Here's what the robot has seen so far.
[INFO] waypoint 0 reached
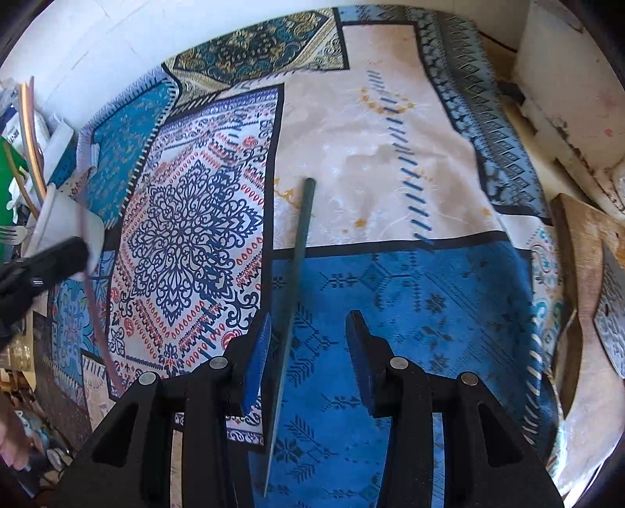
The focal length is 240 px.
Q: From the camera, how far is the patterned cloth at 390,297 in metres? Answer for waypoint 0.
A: Somewhere near 0.134 m.
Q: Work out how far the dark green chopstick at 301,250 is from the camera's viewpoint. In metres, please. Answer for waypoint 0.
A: It's 0.152 m away.
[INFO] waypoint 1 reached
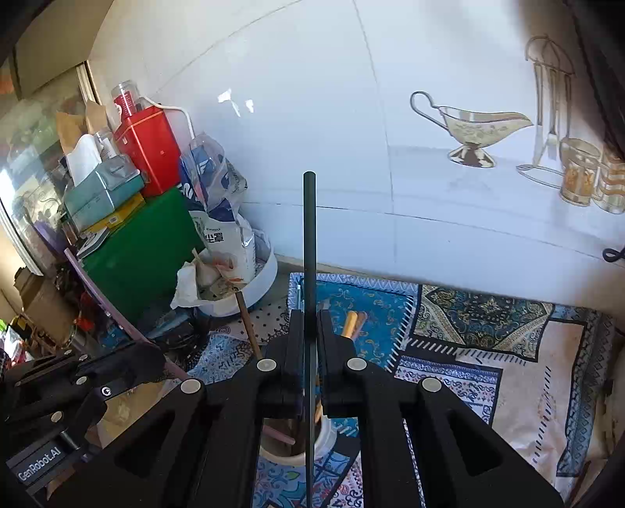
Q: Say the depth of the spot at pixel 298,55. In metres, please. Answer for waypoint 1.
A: I'd estimate 0.202 m.
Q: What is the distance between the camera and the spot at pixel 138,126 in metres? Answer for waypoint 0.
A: The spot at pixel 138,126 sits about 0.259 m away.
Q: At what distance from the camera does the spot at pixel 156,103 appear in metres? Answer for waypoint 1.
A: It's roughly 0.356 m from the lens.
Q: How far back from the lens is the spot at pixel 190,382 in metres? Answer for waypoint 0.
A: 0.065 m.
